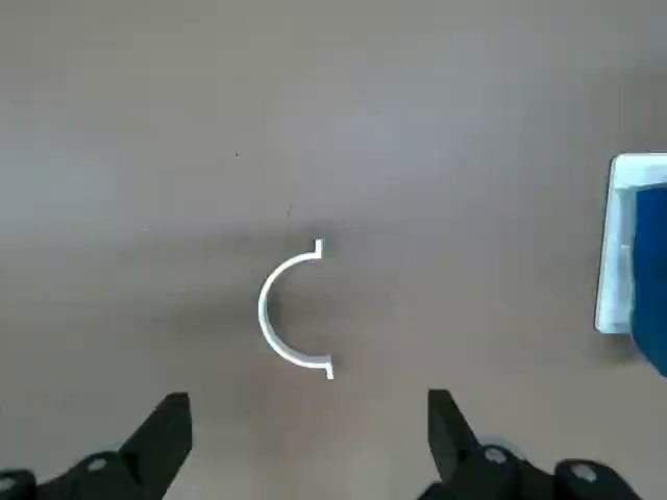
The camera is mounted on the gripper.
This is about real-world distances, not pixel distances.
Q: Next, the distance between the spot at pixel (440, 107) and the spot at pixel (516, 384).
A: 0.400 metres
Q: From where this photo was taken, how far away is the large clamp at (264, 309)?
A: 0.554 metres
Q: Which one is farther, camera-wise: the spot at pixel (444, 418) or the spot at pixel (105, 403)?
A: the spot at pixel (105, 403)
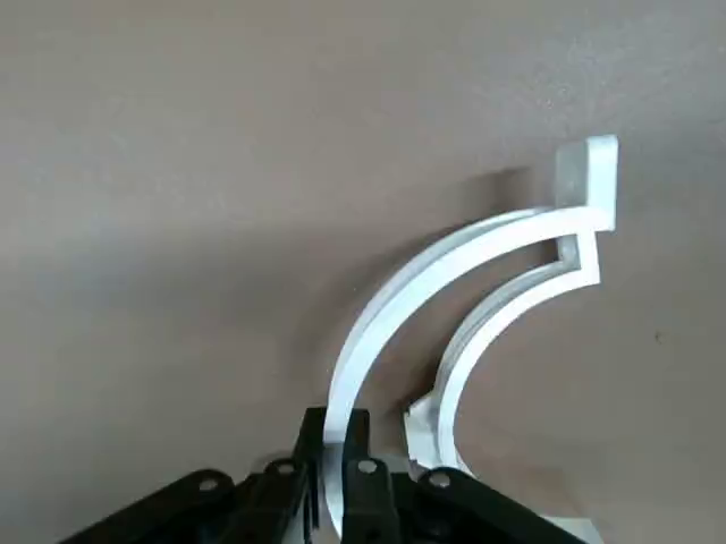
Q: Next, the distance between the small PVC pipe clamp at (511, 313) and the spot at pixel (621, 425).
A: 0.074 metres
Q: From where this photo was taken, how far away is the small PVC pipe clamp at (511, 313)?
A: 0.156 metres
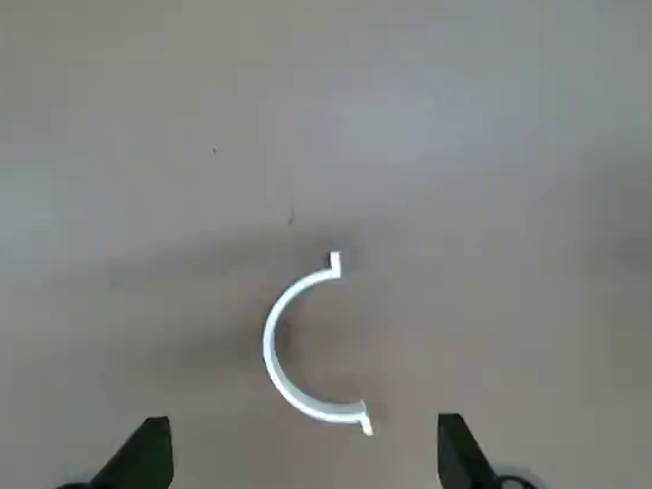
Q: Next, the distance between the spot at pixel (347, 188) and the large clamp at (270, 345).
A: 0.176 metres
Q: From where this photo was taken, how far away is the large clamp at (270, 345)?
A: 0.459 metres
